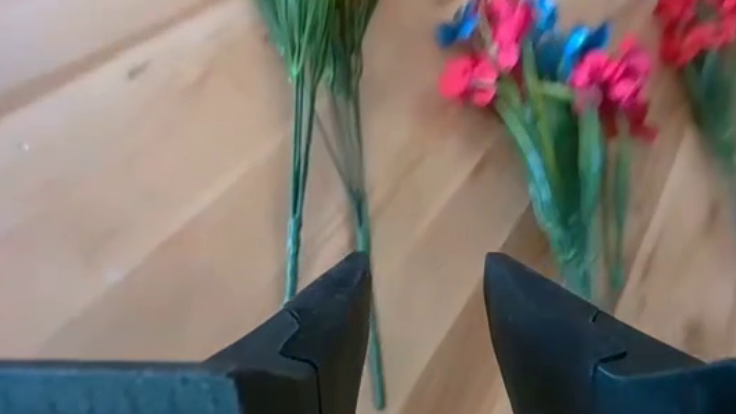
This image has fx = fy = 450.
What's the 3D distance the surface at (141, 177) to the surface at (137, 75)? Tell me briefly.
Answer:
Estimated: 0.057 m.
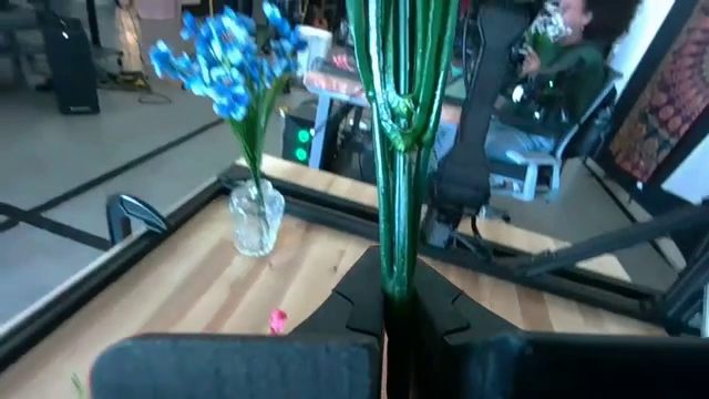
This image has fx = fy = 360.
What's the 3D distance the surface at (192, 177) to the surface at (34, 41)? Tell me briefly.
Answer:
Estimated: 1.936 m.
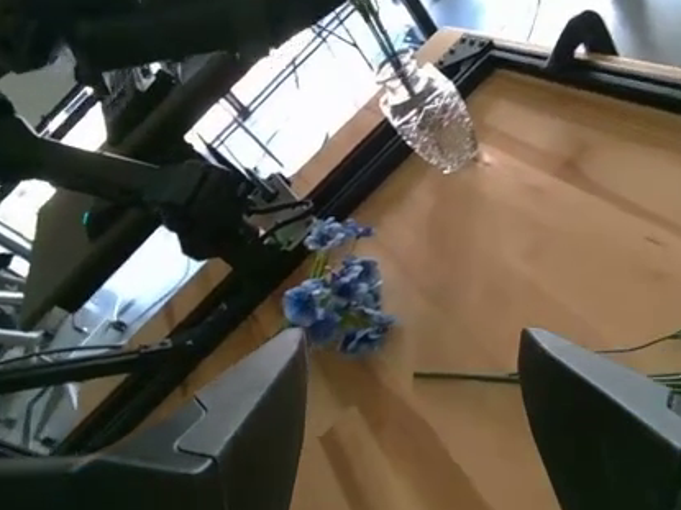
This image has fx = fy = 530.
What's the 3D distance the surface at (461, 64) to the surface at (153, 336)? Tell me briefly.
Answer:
Estimated: 0.551 m.
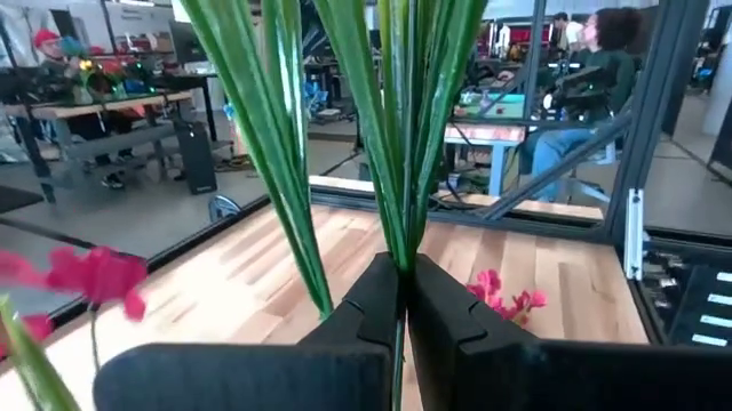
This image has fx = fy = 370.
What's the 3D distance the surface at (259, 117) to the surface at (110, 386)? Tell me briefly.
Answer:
Estimated: 0.072 m.
